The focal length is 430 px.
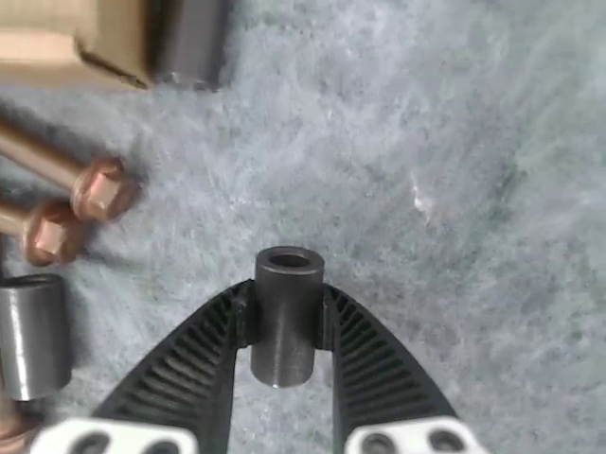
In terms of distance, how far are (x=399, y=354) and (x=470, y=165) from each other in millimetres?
64

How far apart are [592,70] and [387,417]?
114 mm

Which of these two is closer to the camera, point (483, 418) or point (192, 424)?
point (192, 424)

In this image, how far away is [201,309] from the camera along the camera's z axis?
110 mm

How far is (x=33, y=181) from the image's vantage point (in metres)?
0.13

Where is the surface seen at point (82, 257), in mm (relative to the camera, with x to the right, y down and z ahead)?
(-69, 11, 137)

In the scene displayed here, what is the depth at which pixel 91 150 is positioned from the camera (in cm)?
13.3

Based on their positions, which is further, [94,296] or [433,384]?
[94,296]

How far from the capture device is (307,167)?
0.13 m

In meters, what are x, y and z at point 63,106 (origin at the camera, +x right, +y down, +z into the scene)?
(-0.072, -0.036, 0.132)

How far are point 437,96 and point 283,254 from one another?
0.213 ft

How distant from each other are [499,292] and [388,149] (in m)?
0.06

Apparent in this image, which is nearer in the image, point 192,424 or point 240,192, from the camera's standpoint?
point 192,424

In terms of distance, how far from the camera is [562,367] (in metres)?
0.13

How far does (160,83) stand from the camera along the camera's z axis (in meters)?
0.13

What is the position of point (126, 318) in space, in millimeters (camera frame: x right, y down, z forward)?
(-56, 31, 139)

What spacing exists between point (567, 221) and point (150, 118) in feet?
0.42

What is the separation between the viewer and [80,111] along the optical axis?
0.433 feet

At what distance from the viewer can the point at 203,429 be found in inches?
3.01

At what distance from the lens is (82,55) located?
9.1cm
